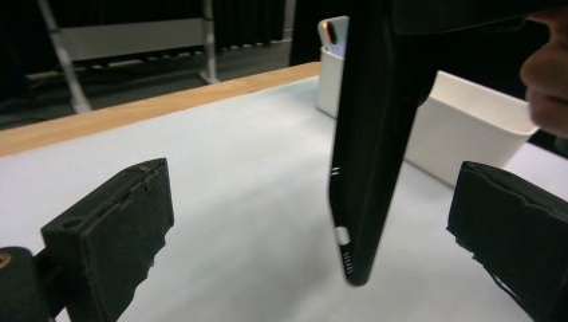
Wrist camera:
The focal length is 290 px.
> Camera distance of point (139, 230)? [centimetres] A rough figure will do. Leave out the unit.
7
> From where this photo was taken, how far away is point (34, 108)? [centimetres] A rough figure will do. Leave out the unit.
150
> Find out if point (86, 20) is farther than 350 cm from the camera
No.
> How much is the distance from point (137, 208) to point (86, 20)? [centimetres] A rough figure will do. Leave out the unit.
184
